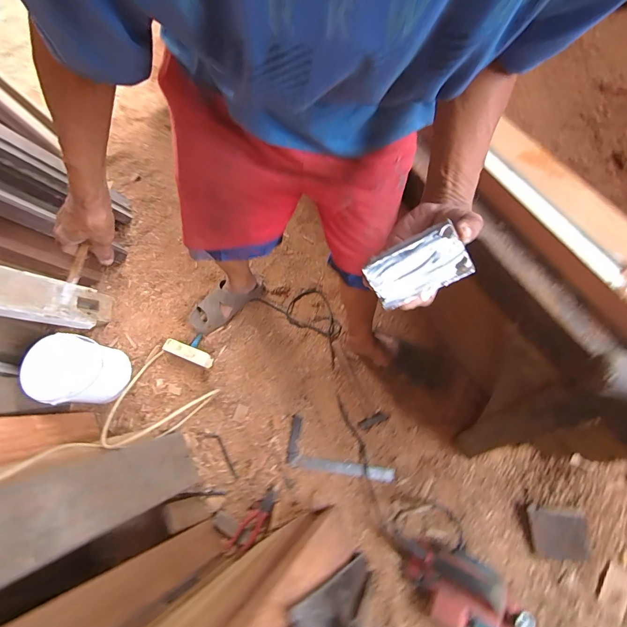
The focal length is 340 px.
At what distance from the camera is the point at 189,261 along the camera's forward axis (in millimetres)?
1198

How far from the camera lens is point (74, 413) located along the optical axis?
0.957m

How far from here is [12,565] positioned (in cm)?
54.1

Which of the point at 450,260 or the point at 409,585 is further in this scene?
the point at 409,585

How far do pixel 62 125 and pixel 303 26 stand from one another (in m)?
0.337

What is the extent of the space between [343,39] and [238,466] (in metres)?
0.966

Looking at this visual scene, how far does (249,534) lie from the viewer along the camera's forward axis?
0.857m

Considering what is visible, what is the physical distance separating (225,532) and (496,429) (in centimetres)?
71.2

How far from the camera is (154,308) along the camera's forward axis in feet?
3.802

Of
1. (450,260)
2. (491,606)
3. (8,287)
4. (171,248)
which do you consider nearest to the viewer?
(450,260)

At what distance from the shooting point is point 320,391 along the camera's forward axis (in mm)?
1033

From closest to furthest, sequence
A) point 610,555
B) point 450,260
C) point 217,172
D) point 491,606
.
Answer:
point 450,260
point 217,172
point 491,606
point 610,555

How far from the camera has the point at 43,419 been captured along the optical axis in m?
0.876

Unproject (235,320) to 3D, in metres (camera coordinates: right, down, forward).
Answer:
(-0.253, 0.022, 1.091)

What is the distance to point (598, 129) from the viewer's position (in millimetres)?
795

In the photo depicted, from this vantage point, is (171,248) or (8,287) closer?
(8,287)

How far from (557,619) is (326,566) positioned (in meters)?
0.544

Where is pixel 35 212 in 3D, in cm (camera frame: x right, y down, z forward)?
(-88.5, -32.1, 106.9)

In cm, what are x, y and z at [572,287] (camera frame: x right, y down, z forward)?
(36.7, -3.7, 47.6)

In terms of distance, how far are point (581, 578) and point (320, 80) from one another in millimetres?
1103

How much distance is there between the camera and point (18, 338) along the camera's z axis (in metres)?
1.027

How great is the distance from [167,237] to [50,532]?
0.961 m

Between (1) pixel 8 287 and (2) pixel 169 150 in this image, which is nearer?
(1) pixel 8 287
